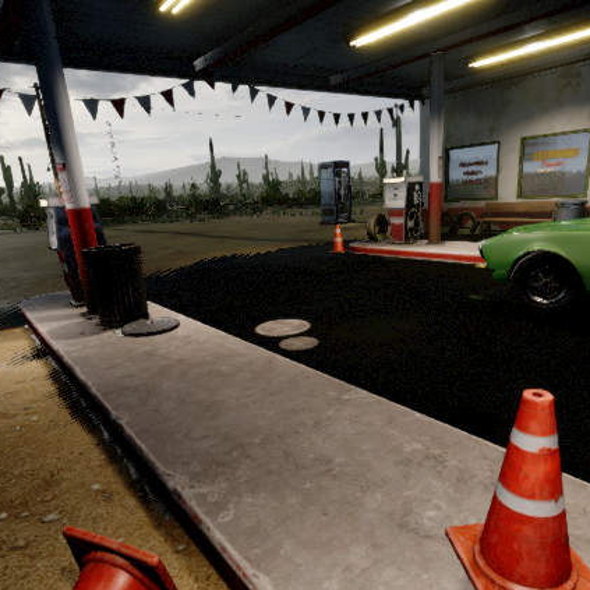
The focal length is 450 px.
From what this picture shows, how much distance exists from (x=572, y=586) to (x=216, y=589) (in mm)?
1336

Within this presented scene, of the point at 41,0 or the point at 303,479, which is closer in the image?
the point at 303,479

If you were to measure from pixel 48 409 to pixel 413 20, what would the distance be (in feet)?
25.5

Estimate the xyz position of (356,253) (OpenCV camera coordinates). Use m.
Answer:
(1.54, -1.01, 11.26)

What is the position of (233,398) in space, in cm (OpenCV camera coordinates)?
(-44, 75, 316)

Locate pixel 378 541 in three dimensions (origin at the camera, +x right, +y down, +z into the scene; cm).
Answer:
(34, 101, 174)

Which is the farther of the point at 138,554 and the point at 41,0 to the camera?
the point at 41,0

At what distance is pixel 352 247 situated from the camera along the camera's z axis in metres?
11.4

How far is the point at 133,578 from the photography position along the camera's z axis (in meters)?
1.52

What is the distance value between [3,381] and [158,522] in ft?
10.0

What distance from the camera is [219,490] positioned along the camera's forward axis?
215 centimetres

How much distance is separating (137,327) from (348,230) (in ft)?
43.1

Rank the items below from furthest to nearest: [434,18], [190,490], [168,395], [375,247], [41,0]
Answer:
[375,247] > [434,18] > [41,0] > [168,395] > [190,490]

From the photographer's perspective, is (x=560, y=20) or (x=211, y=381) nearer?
(x=211, y=381)

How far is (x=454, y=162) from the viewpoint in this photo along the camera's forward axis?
1369 cm

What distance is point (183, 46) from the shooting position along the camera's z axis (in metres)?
8.65

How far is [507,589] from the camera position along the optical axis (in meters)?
1.44

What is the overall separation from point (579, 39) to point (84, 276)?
36.5 feet

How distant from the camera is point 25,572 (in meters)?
1.91

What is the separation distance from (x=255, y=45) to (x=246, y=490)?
809 cm

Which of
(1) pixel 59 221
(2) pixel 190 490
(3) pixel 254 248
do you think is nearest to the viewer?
(2) pixel 190 490

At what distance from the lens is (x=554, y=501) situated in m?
1.40

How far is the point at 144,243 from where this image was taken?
55.7ft
